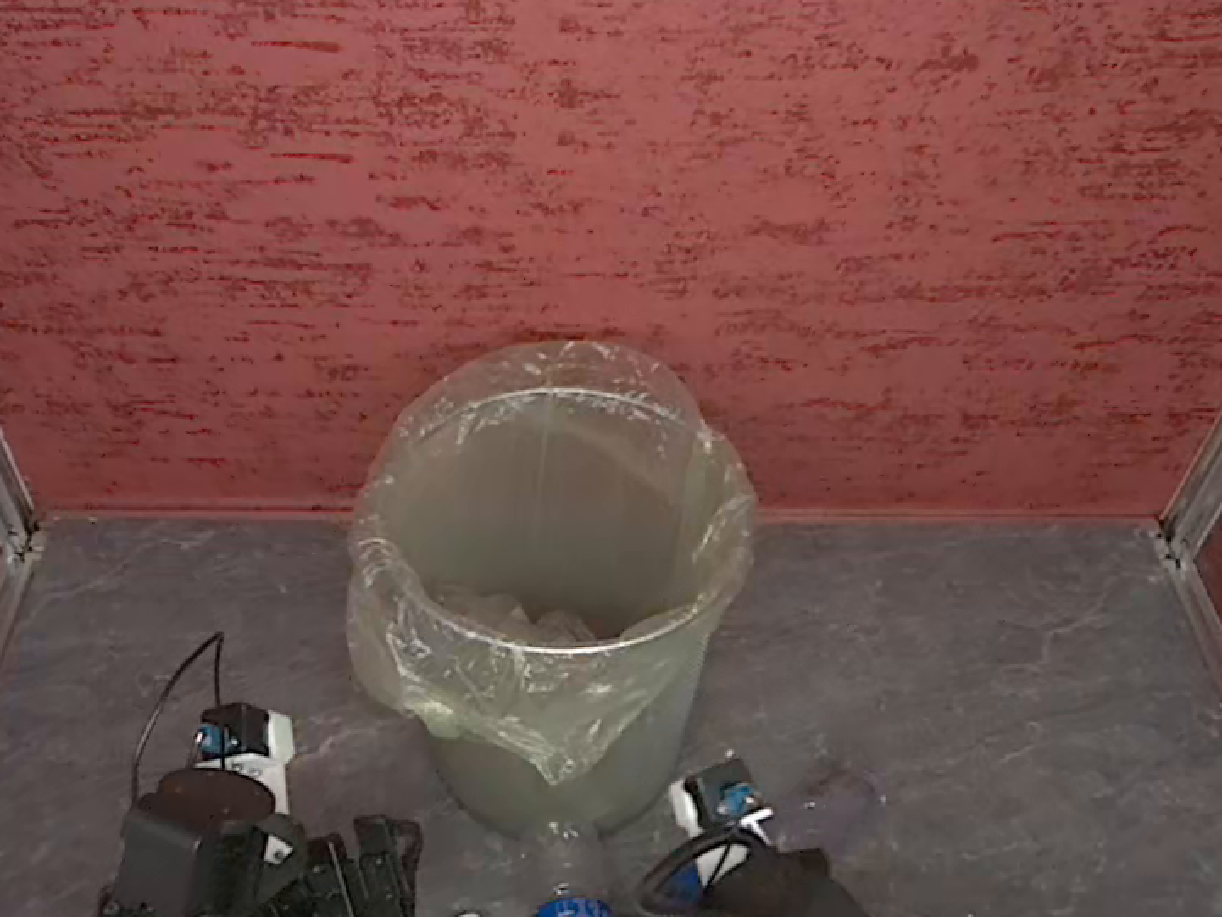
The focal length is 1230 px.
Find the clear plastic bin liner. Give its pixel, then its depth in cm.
(541, 526), 102.4 cm
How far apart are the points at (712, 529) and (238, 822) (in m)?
0.421
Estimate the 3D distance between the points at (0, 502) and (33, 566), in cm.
7.4
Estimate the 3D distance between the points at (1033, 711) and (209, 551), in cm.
79.6
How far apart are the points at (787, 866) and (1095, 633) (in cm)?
71.5
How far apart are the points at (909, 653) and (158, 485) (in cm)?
75.8
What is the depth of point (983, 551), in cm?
122.0
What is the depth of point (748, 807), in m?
0.649
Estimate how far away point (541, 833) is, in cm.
96.7
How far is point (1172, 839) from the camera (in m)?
1.018
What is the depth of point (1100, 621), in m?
1.163
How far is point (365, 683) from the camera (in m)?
0.864
